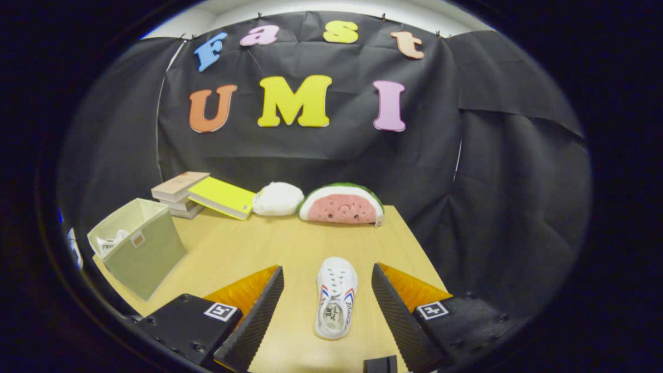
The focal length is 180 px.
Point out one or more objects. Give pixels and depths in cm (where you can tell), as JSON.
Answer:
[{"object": "white plush", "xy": [276, 199], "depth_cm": 61.0}, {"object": "wooden table", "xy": [278, 251], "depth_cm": 43.7}, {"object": "pale green fabric storage box", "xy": [142, 251]}, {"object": "yellow book", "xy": [223, 197], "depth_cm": 59.8}, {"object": "small white shoe", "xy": [335, 298], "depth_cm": 26.5}, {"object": "watermelon-slice plush", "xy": [341, 204], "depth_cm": 59.3}]

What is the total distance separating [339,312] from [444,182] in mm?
947

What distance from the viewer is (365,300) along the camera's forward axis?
11.47 inches

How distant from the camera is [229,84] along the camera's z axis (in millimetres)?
694

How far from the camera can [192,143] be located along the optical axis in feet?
2.527

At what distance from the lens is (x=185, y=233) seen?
0.442 metres

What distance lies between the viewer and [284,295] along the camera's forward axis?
0.964 feet

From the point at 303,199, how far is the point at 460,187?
2.704 feet

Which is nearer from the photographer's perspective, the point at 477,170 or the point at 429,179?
the point at 477,170

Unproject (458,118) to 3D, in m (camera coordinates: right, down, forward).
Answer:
(0.716, -0.450, 0.745)

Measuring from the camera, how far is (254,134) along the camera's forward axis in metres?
0.802

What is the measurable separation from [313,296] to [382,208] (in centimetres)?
41.8

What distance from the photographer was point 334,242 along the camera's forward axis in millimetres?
497

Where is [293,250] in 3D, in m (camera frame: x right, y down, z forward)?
(-0.101, 0.197, 0.448)

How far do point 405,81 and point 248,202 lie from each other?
101.0 centimetres

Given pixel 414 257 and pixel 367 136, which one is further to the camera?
pixel 367 136

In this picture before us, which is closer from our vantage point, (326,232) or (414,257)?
(414,257)

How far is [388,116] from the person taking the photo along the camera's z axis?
31.53 inches
